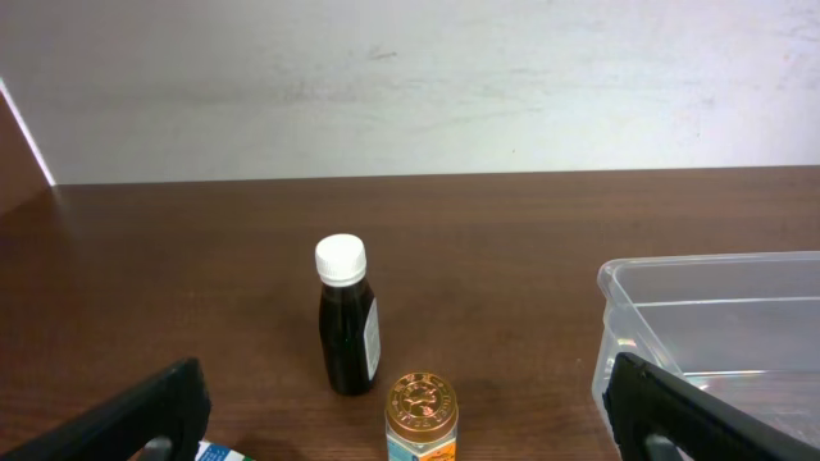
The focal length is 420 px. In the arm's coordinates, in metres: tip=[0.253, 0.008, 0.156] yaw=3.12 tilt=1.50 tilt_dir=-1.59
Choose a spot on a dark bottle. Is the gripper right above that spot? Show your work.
Dark bottle: pixel (349, 314)
Going straight down, the gripper lands: below the picture
Offset right in the picture ≈ -0.040 m
Offset up in the picture ≈ 0.132 m
Picture right, in the arm's axes = (cos(yaw), sin(yaw)) = (cos(3.12), sin(3.12)) = (-1.000, 0.022)
Picture up, in the arm's axes = (-sin(yaw), cos(yaw)) = (-0.022, -1.000)
Move = offset right · picture right + offset up · picture up = -0.040 · (-1.000, 0.022) + 0.132 · (-0.022, -1.000) = (0.037, -0.133) m
Target = tip + move = (0.253, 0.008) + (0.037, -0.133) = (0.290, -0.125) m
Length of the move = √(0.037² + (-0.133)²) = 0.138 m
Lined up (within 0.02 m)? 0.138 ≥ 0.02, so no
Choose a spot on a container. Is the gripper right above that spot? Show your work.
Container: pixel (423, 405)
Going straight down, the gripper lands: below the picture
Offset right in the picture ≈ 0.005 m
Offset up in the picture ≈ 0.082 m
Picture right, in the arm's axes = (cos(yaw), sin(yaw)) = (cos(3.12), sin(3.12)) = (-1.000, 0.022)
Picture up, in the arm's axes = (-sin(yaw), cos(yaw)) = (-0.022, -1.000)
Move = offset right · picture right + offset up · picture up = 0.005 · (-1.000, 0.022) + 0.082 · (-0.022, -1.000) = (-0.007, -0.082) m
Target = tip + move = (0.253, 0.008) + (-0.007, -0.082) = (0.246, -0.074) m
Length of the move = √((-0.007)² + (-0.082)²) = 0.082 m
Lined up (within 0.02 m)? 0.082 ≥ 0.02, so no
